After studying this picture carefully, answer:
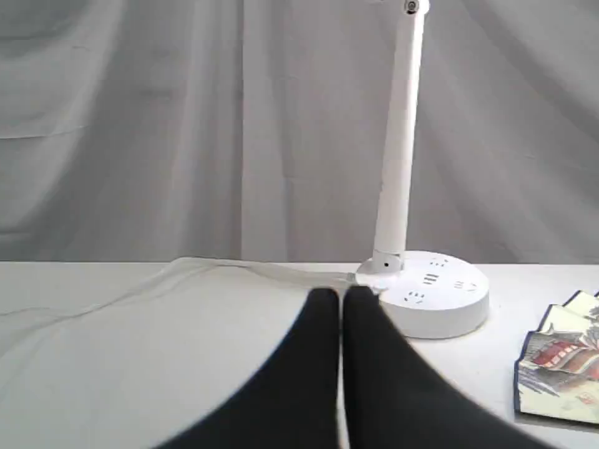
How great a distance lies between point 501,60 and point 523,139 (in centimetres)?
23.0

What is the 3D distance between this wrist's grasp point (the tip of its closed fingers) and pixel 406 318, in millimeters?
446

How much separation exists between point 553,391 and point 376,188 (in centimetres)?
102.8

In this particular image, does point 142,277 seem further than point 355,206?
No

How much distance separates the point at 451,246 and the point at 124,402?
1257 mm

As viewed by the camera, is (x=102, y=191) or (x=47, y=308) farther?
(x=102, y=191)

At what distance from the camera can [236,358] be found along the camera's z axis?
21.03 inches

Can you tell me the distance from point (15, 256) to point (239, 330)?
49.83 inches

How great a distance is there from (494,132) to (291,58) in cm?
60.1

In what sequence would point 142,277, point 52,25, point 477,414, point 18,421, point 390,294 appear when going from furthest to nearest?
point 52,25 > point 142,277 > point 390,294 > point 18,421 > point 477,414

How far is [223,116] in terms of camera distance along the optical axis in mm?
1442

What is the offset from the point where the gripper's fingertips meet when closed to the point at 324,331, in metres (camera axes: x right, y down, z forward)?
(-0.005, -0.004, -0.028)

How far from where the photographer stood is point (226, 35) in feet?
4.574

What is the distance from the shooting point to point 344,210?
4.894 ft

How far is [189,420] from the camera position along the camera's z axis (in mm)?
458

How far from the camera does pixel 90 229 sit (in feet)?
5.068

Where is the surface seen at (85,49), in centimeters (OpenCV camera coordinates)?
(-53.8, -44.1, 143.5)

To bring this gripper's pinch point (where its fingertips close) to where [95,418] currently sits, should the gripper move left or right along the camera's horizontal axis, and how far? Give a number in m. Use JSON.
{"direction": "left", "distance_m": 0.168}

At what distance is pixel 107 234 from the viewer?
60.67 inches

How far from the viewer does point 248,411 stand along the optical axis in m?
0.072

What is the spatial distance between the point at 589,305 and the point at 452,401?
0.606m

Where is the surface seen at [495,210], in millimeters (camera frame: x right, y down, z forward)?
(557, -40, 1574)

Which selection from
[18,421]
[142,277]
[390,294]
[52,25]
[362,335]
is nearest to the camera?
[362,335]

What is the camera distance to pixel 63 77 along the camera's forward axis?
4.782 ft

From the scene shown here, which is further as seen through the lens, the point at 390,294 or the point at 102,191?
the point at 102,191

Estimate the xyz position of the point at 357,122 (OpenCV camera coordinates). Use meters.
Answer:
(0.150, -0.263, 1.432)

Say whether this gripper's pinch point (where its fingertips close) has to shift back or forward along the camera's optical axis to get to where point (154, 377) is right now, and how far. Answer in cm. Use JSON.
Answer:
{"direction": "forward", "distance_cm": 38.8}
